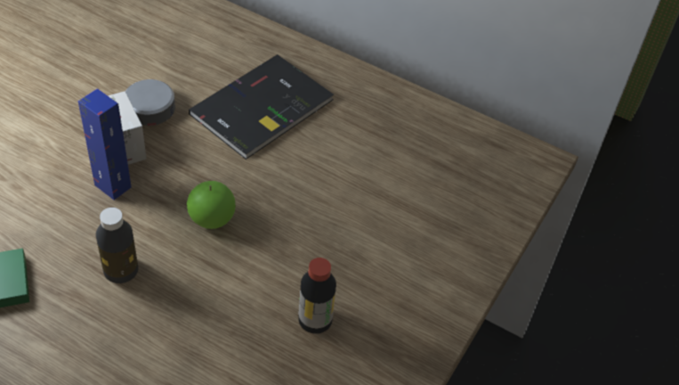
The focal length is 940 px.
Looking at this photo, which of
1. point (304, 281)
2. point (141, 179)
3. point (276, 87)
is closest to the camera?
point (304, 281)

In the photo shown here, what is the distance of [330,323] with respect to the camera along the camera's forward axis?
1.344 meters

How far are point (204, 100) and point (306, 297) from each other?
1.596ft

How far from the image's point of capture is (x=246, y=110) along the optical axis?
1603mm

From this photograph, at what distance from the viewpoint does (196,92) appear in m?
1.643

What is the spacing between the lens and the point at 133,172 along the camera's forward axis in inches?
59.57

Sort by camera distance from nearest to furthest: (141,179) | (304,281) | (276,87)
1. (304,281)
2. (141,179)
3. (276,87)

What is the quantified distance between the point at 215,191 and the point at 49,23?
0.570 meters

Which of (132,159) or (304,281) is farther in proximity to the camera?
(132,159)

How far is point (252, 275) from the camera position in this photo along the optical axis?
139.7cm

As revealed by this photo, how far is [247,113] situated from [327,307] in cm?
44.3

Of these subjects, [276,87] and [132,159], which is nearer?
[132,159]

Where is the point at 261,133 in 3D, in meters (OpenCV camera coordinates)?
(-0.131, -0.099, 1.571)

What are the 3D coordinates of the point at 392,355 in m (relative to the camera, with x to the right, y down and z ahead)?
(0.075, 0.229, 1.326)

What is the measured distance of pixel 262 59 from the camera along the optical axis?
1710mm

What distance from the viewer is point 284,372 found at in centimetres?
129.6

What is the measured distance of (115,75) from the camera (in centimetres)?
165.7

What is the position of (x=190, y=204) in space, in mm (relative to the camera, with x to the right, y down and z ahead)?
(-224, 18, 1413)

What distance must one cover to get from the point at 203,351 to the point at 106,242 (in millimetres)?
203

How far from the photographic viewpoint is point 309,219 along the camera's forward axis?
4.837ft

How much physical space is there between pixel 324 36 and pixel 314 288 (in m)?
0.857

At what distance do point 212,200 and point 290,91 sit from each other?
0.323 meters
